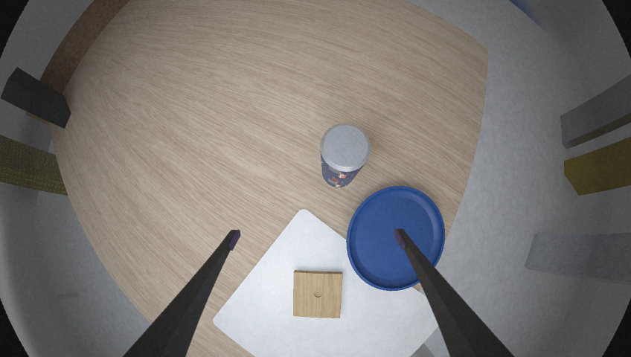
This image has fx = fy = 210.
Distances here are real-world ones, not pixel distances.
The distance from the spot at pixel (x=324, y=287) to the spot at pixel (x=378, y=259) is 9.7 centimetres.
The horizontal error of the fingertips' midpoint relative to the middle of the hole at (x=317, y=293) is 11.6 centimetres.
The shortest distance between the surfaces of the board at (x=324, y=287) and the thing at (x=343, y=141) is 13.6 centimetres.
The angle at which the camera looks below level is 80°.
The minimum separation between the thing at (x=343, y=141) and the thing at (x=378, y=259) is 3.5 centimetres.
